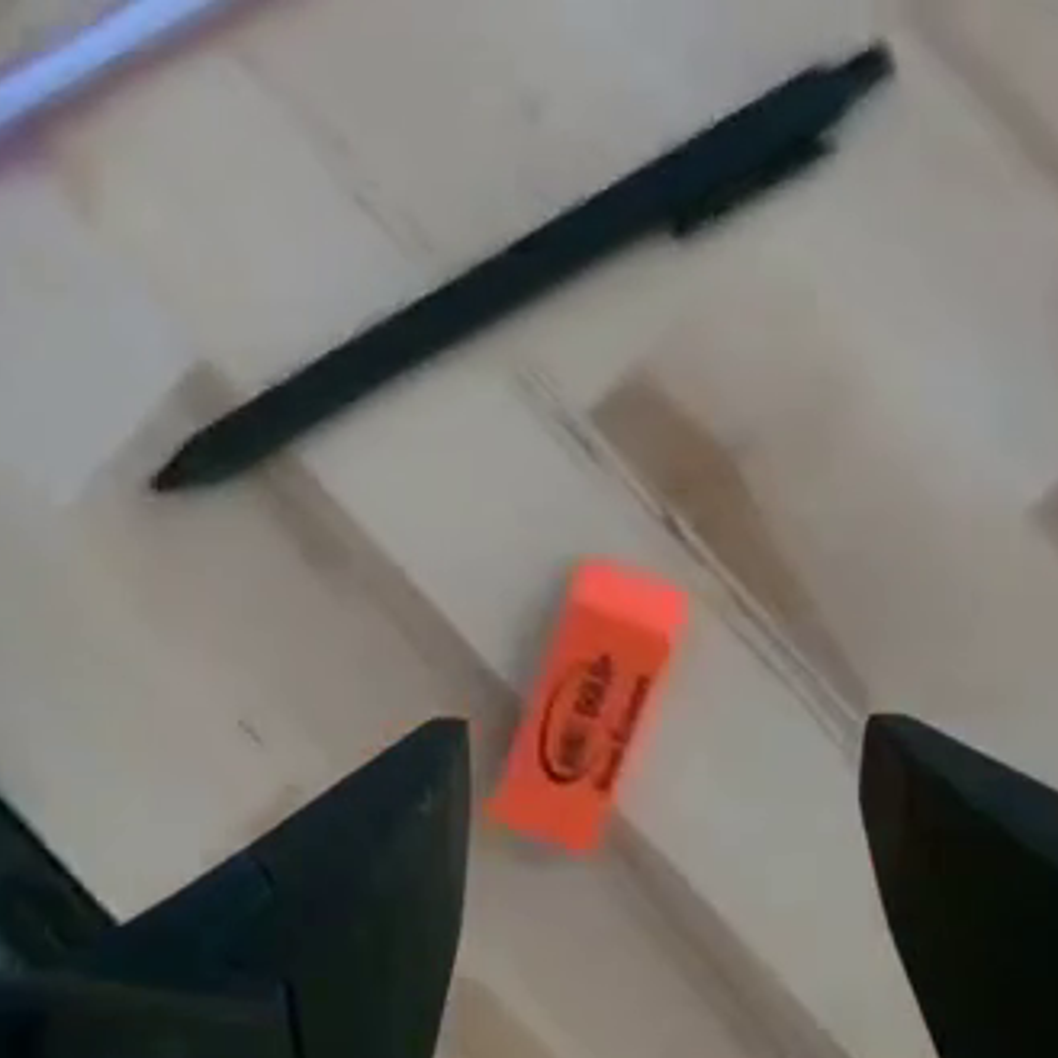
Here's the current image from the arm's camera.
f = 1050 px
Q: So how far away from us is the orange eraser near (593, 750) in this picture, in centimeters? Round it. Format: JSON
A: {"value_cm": 18}
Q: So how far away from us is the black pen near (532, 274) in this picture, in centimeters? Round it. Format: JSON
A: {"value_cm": 18}
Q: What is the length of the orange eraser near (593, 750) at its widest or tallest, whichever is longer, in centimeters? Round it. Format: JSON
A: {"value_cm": 5}
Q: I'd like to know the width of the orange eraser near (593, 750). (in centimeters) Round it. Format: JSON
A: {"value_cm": 2}
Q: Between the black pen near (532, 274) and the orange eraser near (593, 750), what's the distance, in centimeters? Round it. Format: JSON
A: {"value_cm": 8}
